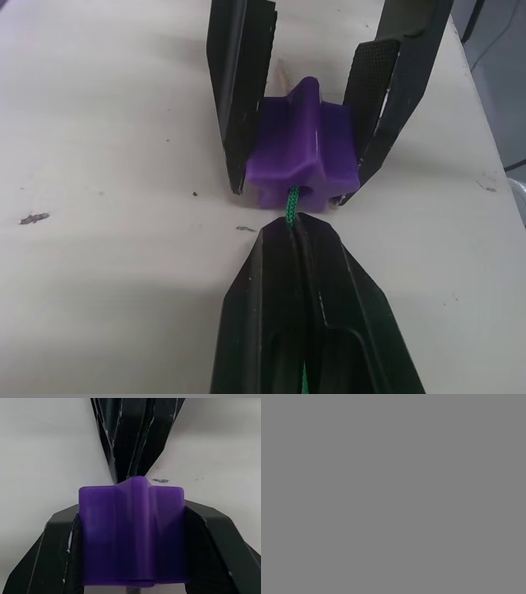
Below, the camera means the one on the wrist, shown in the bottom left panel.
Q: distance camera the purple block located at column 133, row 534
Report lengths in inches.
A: 3.1 in
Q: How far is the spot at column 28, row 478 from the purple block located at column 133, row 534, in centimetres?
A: 4.8 cm
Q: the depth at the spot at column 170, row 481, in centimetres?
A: 10.9 cm
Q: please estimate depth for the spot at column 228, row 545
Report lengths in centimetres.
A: 6.9 cm
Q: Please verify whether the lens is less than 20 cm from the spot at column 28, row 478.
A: yes
